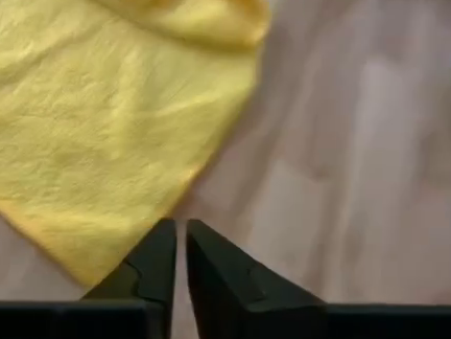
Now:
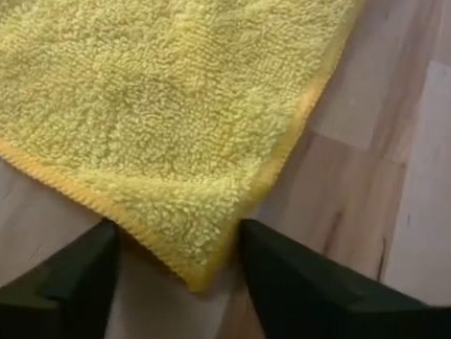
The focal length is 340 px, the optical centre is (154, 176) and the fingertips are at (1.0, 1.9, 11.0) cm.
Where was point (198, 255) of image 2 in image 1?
[95, 268]
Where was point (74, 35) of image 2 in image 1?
[40, 112]
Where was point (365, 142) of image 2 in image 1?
[227, 206]
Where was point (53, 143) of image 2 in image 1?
[12, 183]
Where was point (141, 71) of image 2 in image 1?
[82, 143]
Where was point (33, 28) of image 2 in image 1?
[13, 104]
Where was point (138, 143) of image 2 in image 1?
[71, 189]
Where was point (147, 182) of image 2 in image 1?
[72, 216]
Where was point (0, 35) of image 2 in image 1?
out of view
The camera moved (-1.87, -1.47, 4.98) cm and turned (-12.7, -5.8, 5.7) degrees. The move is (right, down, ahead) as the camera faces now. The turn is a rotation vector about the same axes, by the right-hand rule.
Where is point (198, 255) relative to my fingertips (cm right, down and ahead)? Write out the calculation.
In image 1: (95, 268)
Lens distortion: small
With the camera's turn undone = (95, 268) rotated by (12.7, 5.8, -5.7) degrees = (137, 193)
Parallax in y = 193 − 255 = -62 px
Pixels from centre = 193 − 176 = 17 px
Depth = (focal length × move down − pixels from centre × move ahead) / parallax = (340 × (-1.47) − 17 × 4.98) / (-62) = (-499.8 − 84.66) / (-62) = -584.46 / (-62) = 9.4 cm
Right of the camera = (x − centre x) × depth / focal length = (198 − 154) × 9.4 / 340 = 1.2 cm
Down from the camera = (y − centre y) × depth / focal length = (255 − 176) × 9.4 / 340 = 2.2 cm
From the fingertips = (right, down, depth) − fingertips = (1.2, 2.2, 9.4) − (1.0, 1.9, 11.0) = (0.2, 0.3, -1.6) cm
Between the fingers? yes
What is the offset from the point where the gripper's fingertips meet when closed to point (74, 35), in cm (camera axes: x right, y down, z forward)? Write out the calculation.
In image 1: (40, 112)
Lens distortion: small, but the parallax is too slight for a reliable depth
Depth ≈ 12.3 cm
Right of the camera = (x − centre x) × depth / focal length = (74 − 154) × 12.3 / 340 = -2.9 cm
Down from the camera = (y − centre y) × depth / focal length = (35 − 176) × 12.3 / 340 = -5.1 cm
From the fingertips = (right, down, depth) − fingertips = (-2.9, -5.1, 12.3) − (1.0, 1.9, 11.0) = (-3.9, -7.0, 1.3) cm
Between the fingers? no
